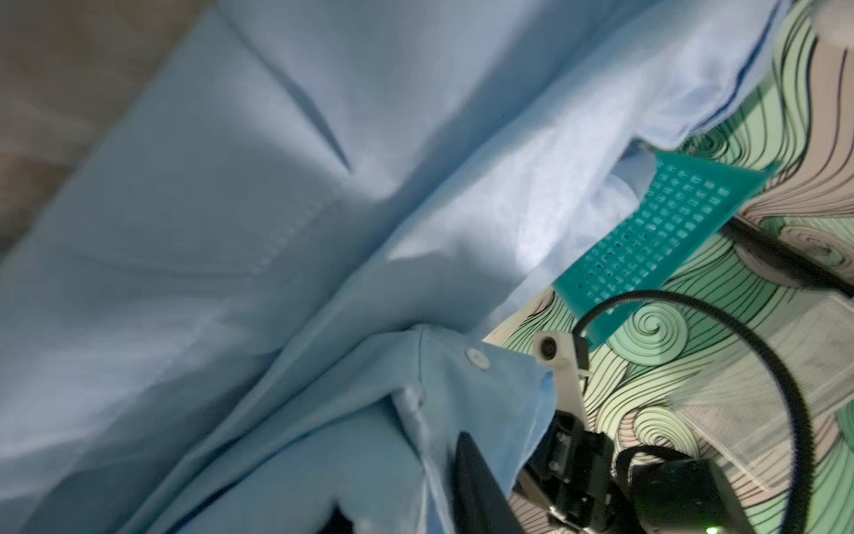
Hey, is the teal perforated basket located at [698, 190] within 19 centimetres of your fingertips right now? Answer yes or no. no
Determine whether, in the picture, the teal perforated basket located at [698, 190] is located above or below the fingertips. above
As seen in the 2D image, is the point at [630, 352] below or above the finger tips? above
